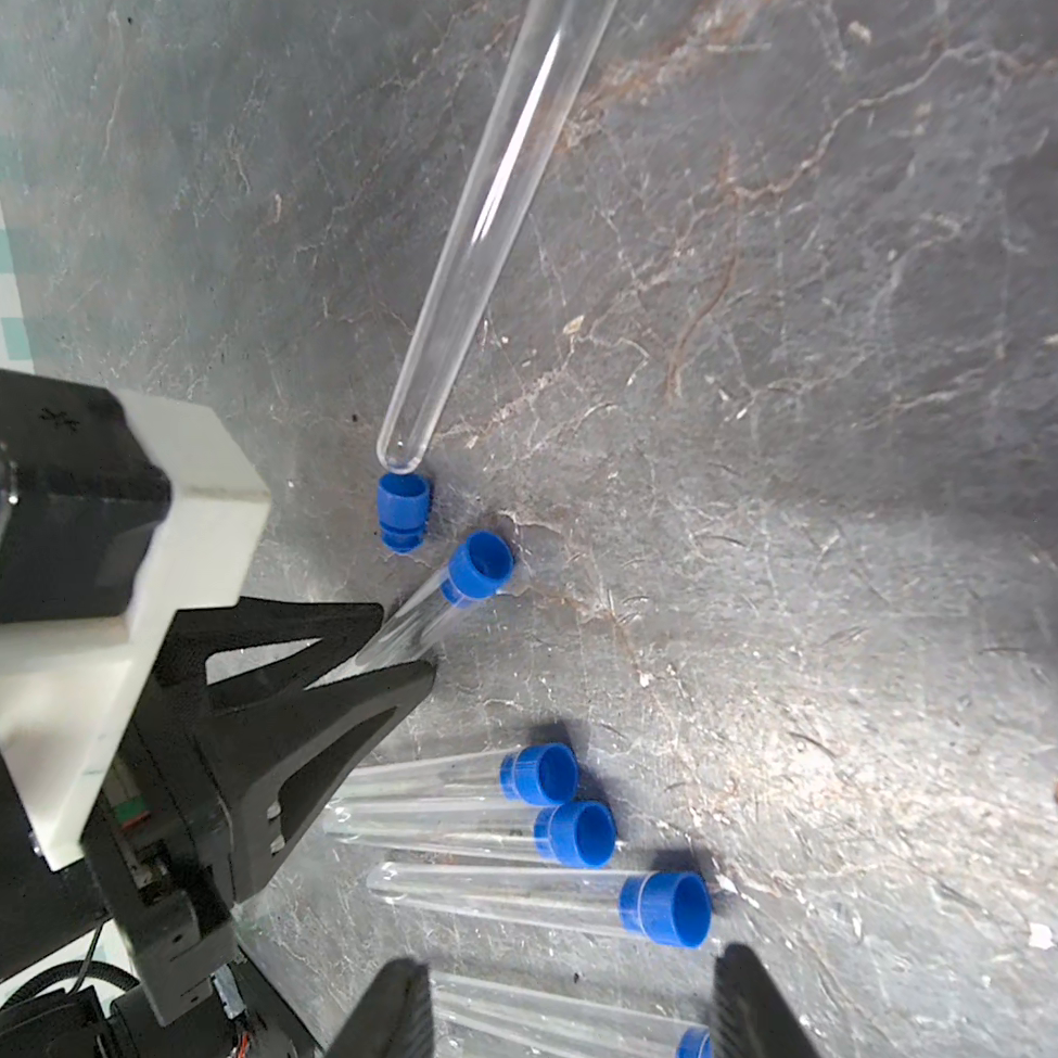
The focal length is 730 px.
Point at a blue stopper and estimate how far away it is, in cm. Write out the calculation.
Location: (402, 488)
Edge pixels: (403, 473), (403, 553)
Size in pixels = 553 − 473 = 80 px
Real size ≈ 2.3 cm
Depth = focal length × real size / size in pixels = 730 × 2.3 / 80 = 21.0 cm
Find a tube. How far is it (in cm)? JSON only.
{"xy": [553, 72], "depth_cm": 15.7}
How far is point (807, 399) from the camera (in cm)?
13.4
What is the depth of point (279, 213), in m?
0.247
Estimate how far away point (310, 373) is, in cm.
25.5
